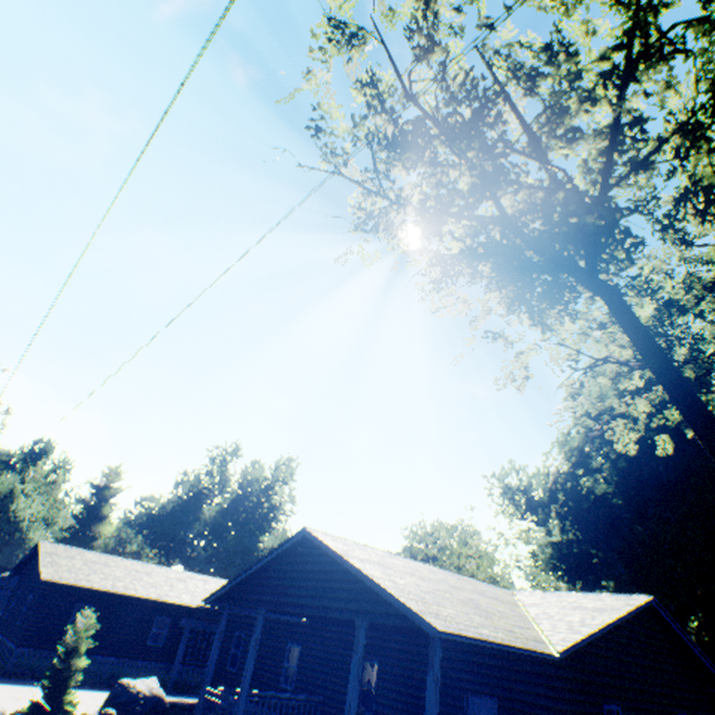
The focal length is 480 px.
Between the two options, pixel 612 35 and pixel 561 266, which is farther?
pixel 561 266

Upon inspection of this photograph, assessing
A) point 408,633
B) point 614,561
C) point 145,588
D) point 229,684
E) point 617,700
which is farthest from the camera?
point 145,588

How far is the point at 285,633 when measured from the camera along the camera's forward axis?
883 inches

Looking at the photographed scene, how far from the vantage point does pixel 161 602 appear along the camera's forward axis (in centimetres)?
3339

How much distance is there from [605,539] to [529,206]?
77.9 ft

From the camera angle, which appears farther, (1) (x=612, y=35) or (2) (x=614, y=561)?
(2) (x=614, y=561)

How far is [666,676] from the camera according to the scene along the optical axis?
16.5 meters

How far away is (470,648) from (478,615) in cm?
345

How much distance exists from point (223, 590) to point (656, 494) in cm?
2562

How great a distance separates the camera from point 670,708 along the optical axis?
16.1m

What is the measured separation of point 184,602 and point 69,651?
1760 centimetres

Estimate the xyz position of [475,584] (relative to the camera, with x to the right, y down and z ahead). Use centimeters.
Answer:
(438, 827, 1785)

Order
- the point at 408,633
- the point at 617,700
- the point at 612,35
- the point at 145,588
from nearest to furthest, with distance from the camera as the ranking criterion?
the point at 612,35 < the point at 617,700 < the point at 408,633 < the point at 145,588

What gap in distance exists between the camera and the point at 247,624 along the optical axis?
2509cm

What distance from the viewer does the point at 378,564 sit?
1384cm

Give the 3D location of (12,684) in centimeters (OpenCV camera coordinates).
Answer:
(-1632, 1544, 2414)

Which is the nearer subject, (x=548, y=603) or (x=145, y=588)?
(x=548, y=603)

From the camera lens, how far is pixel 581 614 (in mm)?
15231

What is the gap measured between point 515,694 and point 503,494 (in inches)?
897

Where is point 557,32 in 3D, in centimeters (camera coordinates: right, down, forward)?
(272, -441, 615)

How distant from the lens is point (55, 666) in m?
16.9

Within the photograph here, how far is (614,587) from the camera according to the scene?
96.2 ft

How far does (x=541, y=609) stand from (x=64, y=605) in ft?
92.1
